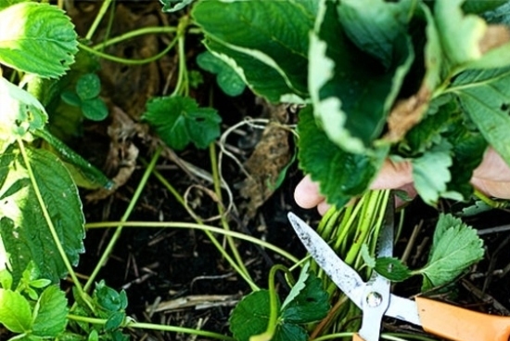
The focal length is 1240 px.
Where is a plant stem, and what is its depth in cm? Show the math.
Pixel: (197, 228)
Edge pixels: (84, 224), (298, 259)
Size in pixels = sqrt((298 - 84)**2 + (259 - 224)**2) = 217 px
Actual size ~ 12.2 cm
Distance from the camera = focal length * actual size / size in pixels = 1240 * 12.2 / 217 = 69.7 cm
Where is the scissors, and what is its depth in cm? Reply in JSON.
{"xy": [403, 309], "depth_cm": 62.1}
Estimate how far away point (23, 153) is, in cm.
66.0
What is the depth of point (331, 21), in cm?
51.7
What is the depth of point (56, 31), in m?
0.64
